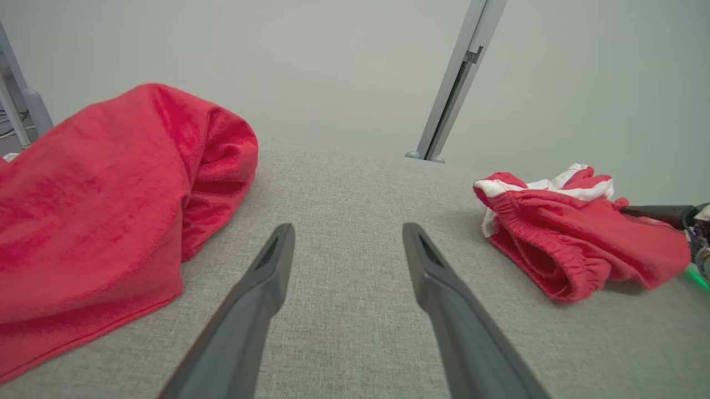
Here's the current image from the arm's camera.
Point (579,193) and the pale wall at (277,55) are 58.8 centimetres apart.
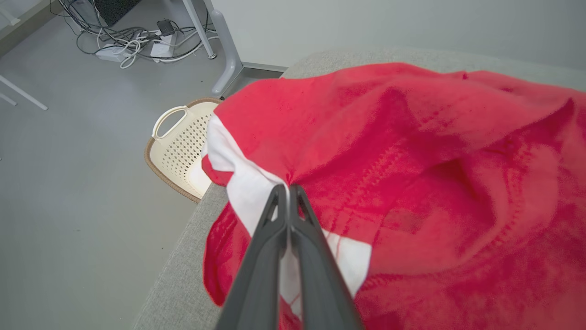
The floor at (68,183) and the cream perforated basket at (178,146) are 50.8 centimetres apart.
